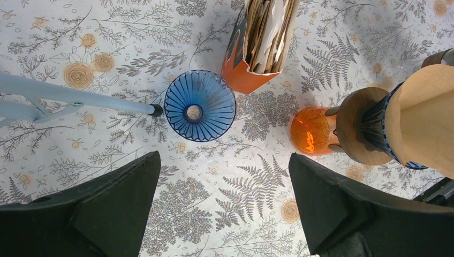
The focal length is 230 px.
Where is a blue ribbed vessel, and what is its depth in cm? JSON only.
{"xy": [199, 101], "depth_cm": 36.4}
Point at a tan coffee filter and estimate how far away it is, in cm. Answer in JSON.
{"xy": [420, 110], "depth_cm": 26.1}
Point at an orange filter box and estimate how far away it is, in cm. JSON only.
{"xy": [244, 80], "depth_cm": 31.3}
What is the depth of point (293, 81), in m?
0.42
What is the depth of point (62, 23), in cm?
34.0
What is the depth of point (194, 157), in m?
0.38
